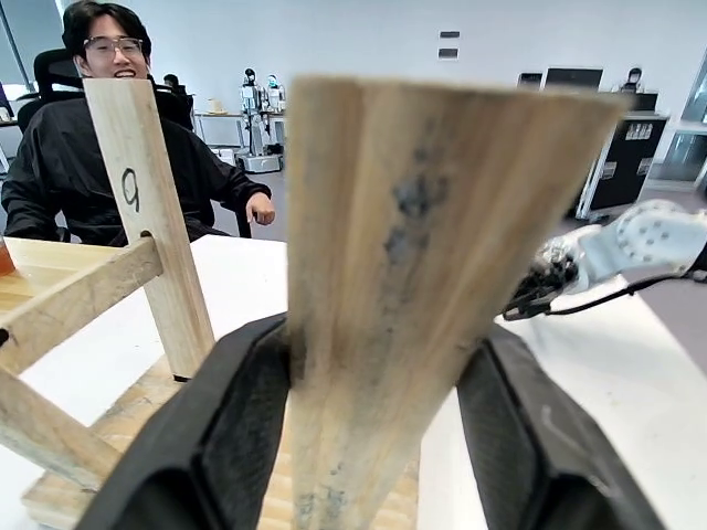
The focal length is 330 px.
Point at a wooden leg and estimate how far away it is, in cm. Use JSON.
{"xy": [124, 110], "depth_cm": 19.3}
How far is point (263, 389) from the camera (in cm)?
7.0
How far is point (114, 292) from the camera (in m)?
0.198
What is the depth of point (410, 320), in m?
0.069
